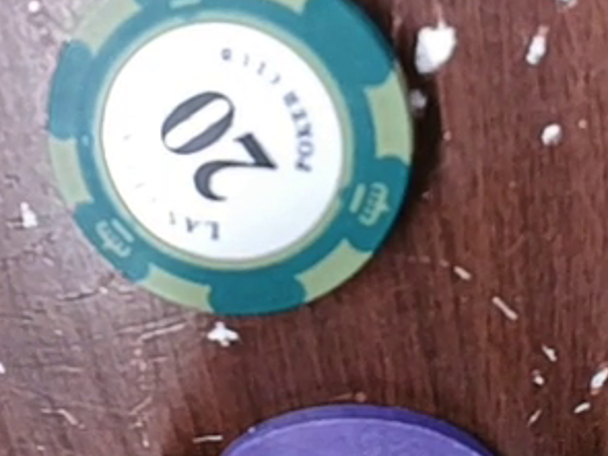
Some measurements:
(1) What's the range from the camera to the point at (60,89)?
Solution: About 7.2 cm from the camera.
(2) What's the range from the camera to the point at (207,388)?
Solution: About 9.4 cm from the camera.
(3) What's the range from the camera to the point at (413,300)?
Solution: About 8.5 cm from the camera.
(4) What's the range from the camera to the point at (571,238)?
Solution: About 7.9 cm from the camera.
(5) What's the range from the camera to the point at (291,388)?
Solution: About 9.2 cm from the camera.
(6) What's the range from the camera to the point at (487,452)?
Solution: About 9.2 cm from the camera.
